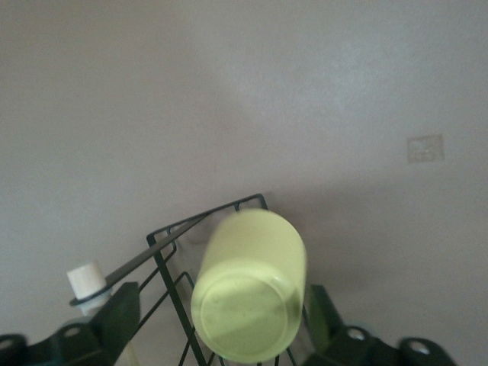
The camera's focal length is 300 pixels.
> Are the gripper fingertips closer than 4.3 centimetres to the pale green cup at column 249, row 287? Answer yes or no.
yes
